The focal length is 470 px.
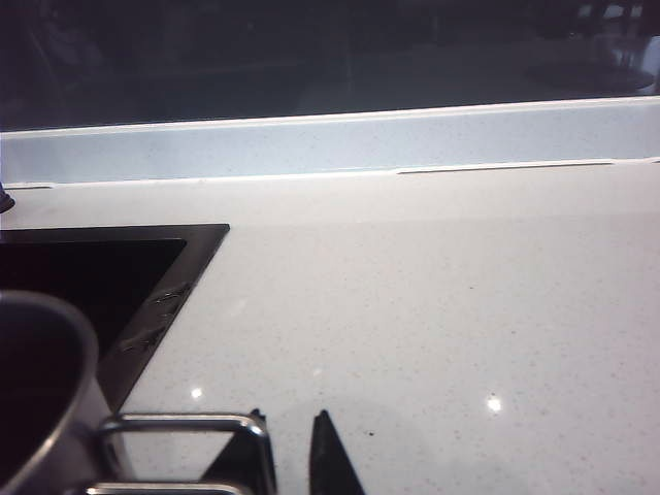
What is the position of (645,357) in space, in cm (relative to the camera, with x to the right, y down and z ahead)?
(14.6, 5.3, 22.3)

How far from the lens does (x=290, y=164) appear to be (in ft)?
1.51

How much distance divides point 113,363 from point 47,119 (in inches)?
13.72

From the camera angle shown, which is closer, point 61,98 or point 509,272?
point 509,272

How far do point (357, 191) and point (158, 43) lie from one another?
0.746 ft

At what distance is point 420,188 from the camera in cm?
42.1

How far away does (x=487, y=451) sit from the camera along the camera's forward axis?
0.606 feet

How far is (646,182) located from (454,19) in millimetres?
214

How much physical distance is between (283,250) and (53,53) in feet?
1.02

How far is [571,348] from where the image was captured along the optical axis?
0.23 m

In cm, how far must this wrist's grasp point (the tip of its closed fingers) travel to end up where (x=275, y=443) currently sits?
10.8

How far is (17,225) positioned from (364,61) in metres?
0.34

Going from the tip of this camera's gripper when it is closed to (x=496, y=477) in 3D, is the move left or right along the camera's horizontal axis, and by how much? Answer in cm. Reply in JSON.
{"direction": "right", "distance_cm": 6.8}

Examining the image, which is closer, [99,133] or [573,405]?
[573,405]

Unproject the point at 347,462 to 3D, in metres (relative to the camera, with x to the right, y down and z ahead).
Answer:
(0.002, 0.037, 0.081)

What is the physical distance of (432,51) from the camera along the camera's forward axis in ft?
1.38

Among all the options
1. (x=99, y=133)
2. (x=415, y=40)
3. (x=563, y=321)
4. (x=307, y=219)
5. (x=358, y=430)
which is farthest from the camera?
(x=99, y=133)

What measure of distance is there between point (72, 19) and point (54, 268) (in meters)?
0.23

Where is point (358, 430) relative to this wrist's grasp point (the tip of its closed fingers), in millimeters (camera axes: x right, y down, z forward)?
(18, 40, 101)

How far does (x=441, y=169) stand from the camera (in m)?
0.45

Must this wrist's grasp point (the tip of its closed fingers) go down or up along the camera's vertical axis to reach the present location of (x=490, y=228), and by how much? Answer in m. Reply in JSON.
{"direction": "up", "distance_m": 0.050}

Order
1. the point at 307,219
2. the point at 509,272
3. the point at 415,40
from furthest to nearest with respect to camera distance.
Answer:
the point at 415,40, the point at 307,219, the point at 509,272

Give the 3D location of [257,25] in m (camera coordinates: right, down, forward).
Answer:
(-0.070, -0.197, 0.420)

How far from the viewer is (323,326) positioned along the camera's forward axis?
259 mm

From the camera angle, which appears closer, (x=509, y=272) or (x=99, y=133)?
(x=509, y=272)

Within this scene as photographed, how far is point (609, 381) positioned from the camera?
0.21m

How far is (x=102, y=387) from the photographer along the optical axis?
0.743 feet
